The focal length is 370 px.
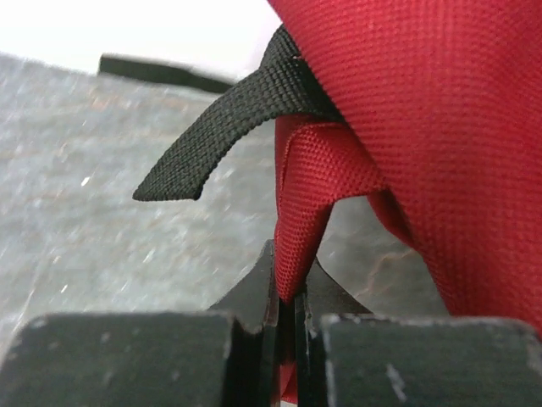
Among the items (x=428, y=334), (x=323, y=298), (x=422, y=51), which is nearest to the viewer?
(x=428, y=334)

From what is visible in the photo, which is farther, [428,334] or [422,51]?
[422,51]

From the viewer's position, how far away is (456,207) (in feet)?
0.22

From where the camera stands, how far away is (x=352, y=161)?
0.07 meters

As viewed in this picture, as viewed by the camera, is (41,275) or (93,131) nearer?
(41,275)

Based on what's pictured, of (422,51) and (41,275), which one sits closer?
(422,51)

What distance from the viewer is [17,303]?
0.945 feet

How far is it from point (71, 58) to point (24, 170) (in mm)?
140

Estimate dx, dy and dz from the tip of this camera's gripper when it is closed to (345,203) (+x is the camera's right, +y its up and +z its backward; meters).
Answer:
(0.064, 0.017, -0.200)

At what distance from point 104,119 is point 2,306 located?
186 mm

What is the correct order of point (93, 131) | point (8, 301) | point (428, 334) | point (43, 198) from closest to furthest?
point (428, 334), point (8, 301), point (43, 198), point (93, 131)

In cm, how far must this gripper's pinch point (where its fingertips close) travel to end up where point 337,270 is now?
18.2

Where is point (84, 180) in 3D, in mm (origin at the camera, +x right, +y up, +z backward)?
(-167, 21, -339)

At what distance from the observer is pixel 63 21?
1.261 ft

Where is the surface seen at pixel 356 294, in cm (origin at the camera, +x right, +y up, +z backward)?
(7.4, -7.8, -31.1)

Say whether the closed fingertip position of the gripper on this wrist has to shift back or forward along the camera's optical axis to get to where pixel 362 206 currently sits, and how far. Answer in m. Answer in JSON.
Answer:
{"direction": "forward", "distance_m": 0.200}

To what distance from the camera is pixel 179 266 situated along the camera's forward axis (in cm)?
31.0

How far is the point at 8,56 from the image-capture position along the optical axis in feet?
1.30

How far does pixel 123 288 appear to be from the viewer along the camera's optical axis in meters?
0.30

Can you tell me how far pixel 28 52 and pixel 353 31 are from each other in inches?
17.64

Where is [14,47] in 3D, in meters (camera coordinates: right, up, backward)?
(-0.270, 0.166, -0.403)

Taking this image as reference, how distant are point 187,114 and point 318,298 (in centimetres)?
33.2

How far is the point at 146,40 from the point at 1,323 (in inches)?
11.17

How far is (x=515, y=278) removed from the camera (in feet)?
0.21

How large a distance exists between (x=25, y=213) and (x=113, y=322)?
1.131 ft

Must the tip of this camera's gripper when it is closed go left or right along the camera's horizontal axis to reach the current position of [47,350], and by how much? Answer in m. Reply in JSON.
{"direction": "left", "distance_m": 0.027}

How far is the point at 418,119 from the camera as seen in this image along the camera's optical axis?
2.58 inches
